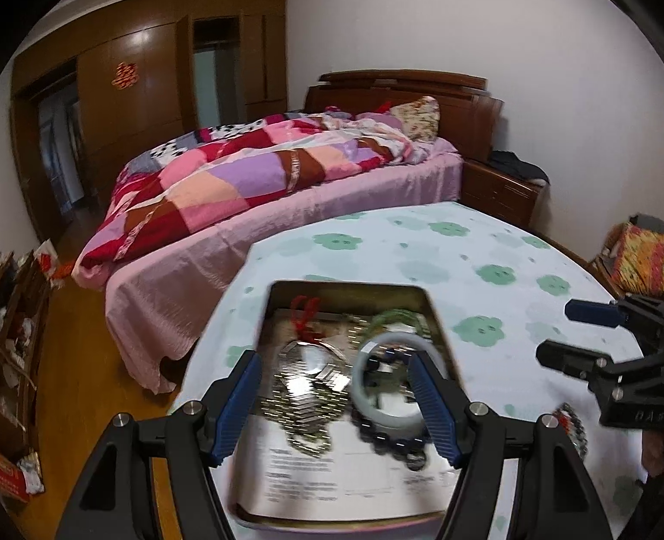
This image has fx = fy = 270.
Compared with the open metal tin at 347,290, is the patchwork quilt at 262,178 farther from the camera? yes
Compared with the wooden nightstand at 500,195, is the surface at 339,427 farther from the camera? no
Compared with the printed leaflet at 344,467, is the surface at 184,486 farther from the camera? no
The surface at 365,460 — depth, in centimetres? 14.9 cm
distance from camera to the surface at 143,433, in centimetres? 5.8 cm
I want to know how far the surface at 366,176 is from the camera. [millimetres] 1099 mm
